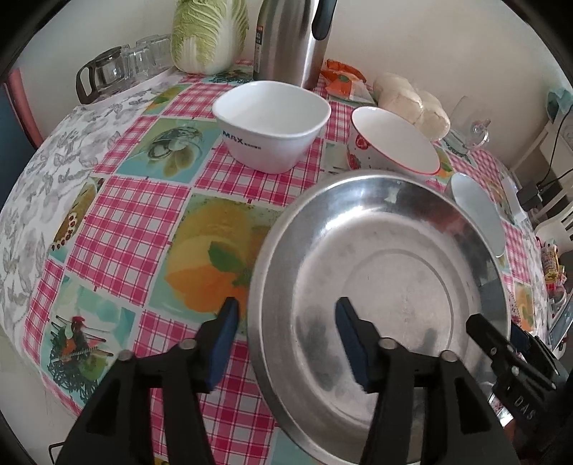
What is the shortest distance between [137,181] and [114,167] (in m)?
0.059

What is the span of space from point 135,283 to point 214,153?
0.529 feet

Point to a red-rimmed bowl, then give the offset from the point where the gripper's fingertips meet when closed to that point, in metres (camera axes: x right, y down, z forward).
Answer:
(390, 142), offset (0.130, -0.163, 0.099)

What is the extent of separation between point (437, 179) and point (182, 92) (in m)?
0.442

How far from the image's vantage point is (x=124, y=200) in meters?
0.184

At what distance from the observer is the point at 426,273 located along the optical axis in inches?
6.53

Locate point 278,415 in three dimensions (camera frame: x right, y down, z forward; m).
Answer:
(-0.003, 0.083, 0.084)

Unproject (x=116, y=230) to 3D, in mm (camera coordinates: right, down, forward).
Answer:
(-167, -15, 170)

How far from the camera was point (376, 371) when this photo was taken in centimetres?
6.5

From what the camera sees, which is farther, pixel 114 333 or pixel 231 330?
pixel 114 333

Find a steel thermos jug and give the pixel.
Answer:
[286, 36]

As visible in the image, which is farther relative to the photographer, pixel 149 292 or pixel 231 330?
pixel 149 292

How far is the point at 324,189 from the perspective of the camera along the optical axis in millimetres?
150

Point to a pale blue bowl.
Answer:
[476, 214]

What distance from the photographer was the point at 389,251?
0.555ft

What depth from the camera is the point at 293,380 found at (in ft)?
0.368

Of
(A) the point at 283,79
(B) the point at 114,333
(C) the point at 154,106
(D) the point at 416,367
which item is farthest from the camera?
(A) the point at 283,79

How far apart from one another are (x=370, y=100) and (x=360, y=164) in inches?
8.25

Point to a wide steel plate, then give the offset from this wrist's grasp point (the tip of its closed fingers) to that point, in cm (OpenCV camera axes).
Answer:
(376,250), offset (7.4, -3.1, 3.7)

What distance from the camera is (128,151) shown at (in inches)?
8.43

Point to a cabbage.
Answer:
[211, 32]

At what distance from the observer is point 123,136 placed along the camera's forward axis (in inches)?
8.92
